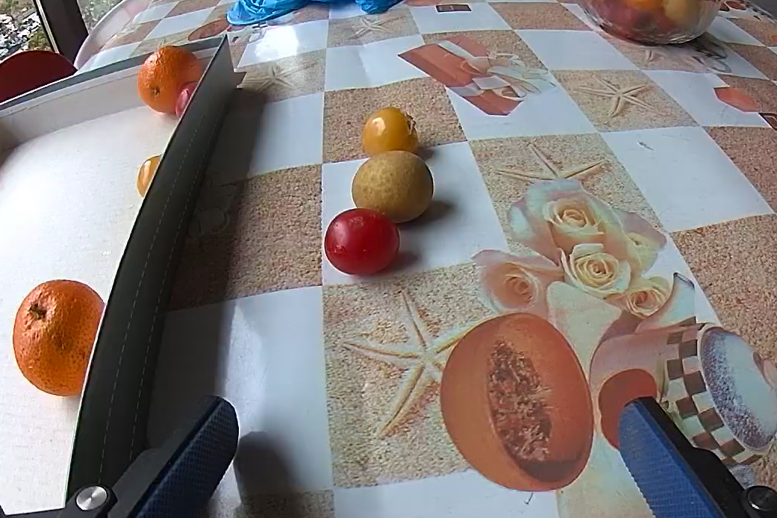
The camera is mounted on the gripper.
If the red fruit at column 362, row 238 is to end up where the small orange fruit at column 171, row 66 is now, must it go left or right in the camera view?
Left
If pixels are streamed from the bottom row upward, does the red fruit at column 362, row 238 arrive after the small orange fruit at column 171, row 66?
No
If this photo were flipped upside down, would the red fruit at column 362, row 238 appear below the small orange fruit at column 171, row 66?
No
Does nudging the brown-yellow round fruit at column 395, row 184 toward the left edge of the picture mean closing in on the small orange fruit at column 171, row 66 sideways?
Yes
